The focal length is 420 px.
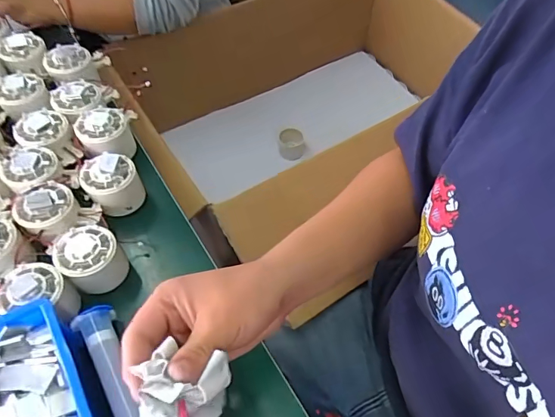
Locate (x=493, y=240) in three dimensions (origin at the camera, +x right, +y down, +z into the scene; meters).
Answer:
(0.144, 0.021, 0.266)

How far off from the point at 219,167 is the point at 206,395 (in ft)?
2.812

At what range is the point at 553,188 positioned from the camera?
8.95 inches

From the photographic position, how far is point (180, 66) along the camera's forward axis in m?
0.935

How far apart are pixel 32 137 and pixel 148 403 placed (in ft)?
1.251

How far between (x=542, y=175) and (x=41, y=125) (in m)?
0.515

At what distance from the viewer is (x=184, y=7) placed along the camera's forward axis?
803 millimetres

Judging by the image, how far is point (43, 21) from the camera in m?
0.731

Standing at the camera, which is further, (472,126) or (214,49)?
(214,49)

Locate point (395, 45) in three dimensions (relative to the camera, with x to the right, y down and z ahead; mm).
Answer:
(334, -452, 1188)

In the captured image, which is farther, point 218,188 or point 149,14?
point 218,188

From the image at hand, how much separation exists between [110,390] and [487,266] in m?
0.327

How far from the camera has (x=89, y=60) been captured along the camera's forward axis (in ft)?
2.052

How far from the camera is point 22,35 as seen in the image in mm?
624

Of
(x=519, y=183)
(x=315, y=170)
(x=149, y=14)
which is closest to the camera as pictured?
(x=519, y=183)

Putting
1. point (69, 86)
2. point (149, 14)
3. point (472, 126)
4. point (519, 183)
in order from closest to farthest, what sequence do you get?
point (519, 183), point (472, 126), point (69, 86), point (149, 14)

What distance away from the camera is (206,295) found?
1.056ft

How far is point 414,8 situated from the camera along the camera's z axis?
112.4 centimetres

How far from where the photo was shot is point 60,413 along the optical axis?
0.340 metres

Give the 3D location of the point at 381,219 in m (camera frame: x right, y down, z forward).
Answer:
(0.107, 0.012, 0.423)

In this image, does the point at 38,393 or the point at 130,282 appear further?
the point at 130,282

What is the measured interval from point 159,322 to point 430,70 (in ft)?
4.055

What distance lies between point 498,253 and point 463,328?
65 millimetres
